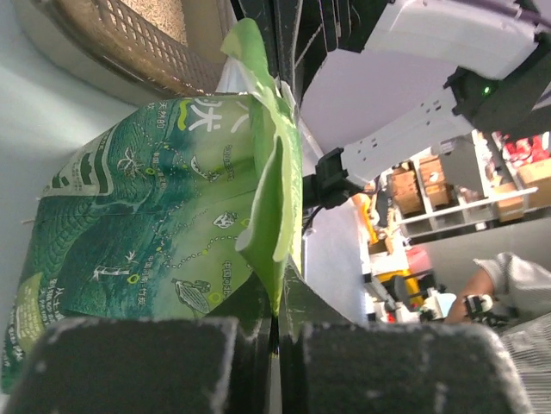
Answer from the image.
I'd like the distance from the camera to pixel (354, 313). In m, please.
0.812
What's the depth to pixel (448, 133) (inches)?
18.4
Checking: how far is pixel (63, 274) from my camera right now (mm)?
193
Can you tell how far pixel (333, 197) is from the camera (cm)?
61.0
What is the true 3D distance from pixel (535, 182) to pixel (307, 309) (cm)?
337.0
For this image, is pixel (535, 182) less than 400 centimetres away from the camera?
Yes
